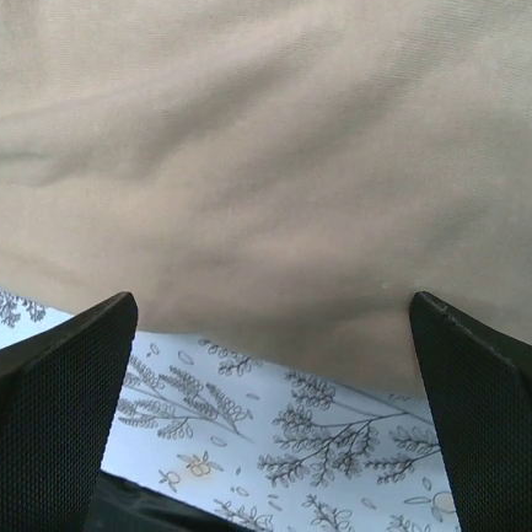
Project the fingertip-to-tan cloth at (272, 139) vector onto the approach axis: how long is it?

0.040 m along the approach axis.

